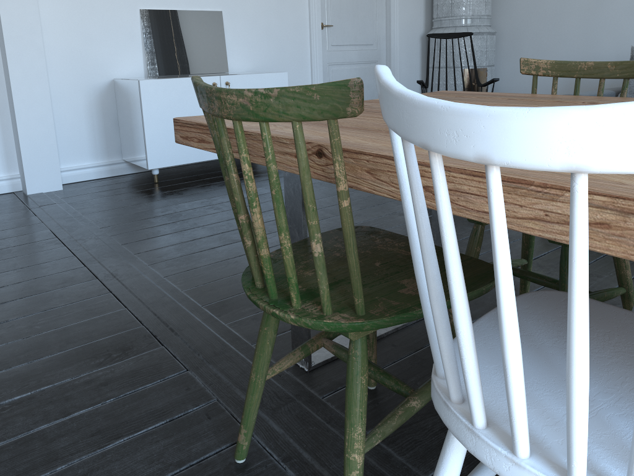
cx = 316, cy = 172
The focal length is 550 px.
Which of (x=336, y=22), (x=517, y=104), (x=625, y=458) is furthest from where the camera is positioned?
(x=336, y=22)

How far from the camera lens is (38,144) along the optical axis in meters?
3.66

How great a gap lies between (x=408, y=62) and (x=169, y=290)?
14.8 feet

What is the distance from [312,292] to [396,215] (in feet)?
6.54

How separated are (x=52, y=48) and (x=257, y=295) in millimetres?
3502

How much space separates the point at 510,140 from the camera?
43cm

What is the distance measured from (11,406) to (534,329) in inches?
51.6

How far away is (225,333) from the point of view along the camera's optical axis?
1.73 m

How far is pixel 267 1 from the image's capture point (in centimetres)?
479

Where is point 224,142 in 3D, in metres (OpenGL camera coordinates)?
(-0.16, 0.05, -0.92)

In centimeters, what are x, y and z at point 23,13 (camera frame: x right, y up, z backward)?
(-188, 102, -349)

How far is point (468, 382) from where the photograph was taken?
0.59 meters

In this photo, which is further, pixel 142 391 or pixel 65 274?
pixel 65 274

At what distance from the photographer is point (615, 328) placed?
819 mm

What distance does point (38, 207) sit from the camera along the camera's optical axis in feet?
11.0

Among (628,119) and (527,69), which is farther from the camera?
(527,69)

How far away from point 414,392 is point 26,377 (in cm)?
113

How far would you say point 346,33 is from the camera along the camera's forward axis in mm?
5439

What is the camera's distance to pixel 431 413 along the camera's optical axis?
1321 mm

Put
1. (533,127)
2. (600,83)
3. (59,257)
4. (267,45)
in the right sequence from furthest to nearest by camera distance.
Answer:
(267,45), (59,257), (600,83), (533,127)

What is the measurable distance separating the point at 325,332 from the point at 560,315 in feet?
1.80

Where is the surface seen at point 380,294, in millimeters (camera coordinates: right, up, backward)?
(111, -213, -956)
